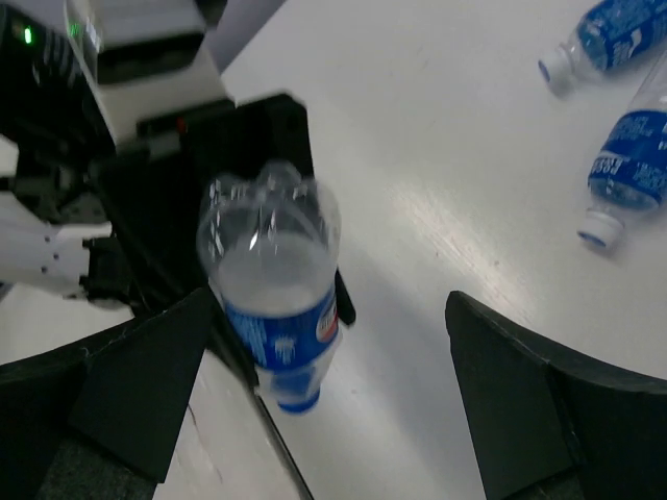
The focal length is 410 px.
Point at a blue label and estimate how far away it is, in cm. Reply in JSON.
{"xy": [631, 158], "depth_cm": 33.6}
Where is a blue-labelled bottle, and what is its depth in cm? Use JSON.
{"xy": [617, 30], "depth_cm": 36.9}
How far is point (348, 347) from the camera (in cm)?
47.5
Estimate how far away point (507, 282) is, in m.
0.41
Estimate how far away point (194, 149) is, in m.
0.20
